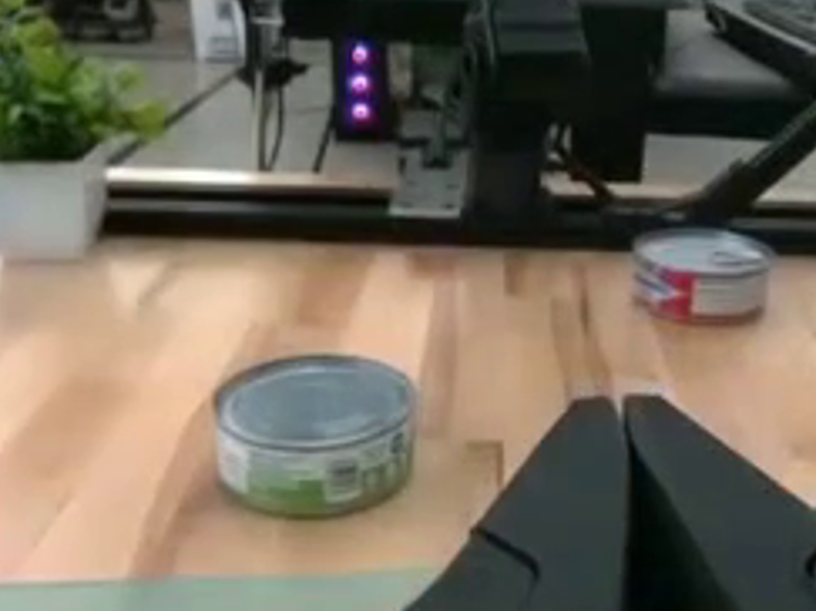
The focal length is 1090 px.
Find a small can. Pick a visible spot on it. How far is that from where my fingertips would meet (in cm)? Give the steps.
Where the fingertips would meet: pixel (624, 439), depth ~ 11.0 cm
Small can: pixel (703, 270), depth ~ 63.8 cm
Ahead = object depth - fingertip depth = 63.8 - 11.0 = 52.8 cm
Right of the fingertips ~ 9.5 cm
Down from the fingertips ~ -0.7 cm
Distance = sqrt(ahead**2 + right**2 + down**2) = sqrt(52.8**2 + 9.5**2 + (-0.7)**2) = 53.7 cm
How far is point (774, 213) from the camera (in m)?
0.809
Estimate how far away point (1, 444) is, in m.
0.478
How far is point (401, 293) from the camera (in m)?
0.671
